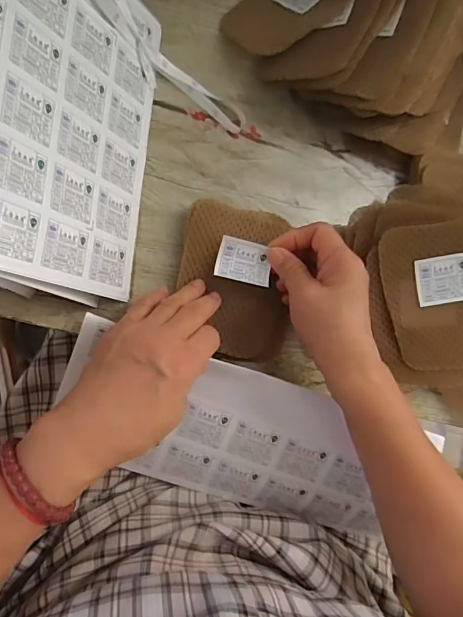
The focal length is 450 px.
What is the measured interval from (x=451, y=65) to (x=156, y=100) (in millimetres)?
263

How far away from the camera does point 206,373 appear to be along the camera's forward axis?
1.181ft

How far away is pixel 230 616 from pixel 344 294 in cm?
21.2

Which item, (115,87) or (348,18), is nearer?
(115,87)

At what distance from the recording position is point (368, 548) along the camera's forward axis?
1.439 feet

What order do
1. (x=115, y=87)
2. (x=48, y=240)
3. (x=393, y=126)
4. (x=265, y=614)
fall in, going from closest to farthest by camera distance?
(x=265, y=614)
(x=48, y=240)
(x=115, y=87)
(x=393, y=126)

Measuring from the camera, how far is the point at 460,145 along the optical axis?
0.483 metres

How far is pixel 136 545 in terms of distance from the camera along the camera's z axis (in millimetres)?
327

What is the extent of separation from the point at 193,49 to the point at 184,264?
208 mm

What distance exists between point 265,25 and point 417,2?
0.123m

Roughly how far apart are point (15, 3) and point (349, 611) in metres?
0.434

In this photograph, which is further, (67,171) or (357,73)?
(357,73)

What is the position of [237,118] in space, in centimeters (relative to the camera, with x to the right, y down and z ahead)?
(0.3, -17.6, 41.6)

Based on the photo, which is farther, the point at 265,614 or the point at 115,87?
the point at 115,87

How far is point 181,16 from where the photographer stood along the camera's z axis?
41.2cm

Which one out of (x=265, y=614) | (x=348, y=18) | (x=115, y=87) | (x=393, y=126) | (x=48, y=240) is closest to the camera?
(x=265, y=614)

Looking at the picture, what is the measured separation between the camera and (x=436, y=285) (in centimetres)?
40.7

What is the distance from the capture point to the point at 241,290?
38.1 cm

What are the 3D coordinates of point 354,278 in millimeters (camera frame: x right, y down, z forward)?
(86, -22, 335)

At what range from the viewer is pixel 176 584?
25.9 cm

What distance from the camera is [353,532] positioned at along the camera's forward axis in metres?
0.440

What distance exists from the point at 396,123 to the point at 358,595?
0.413 metres

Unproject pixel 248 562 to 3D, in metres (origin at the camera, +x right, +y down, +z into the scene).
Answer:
(0.011, 0.192, 0.341)
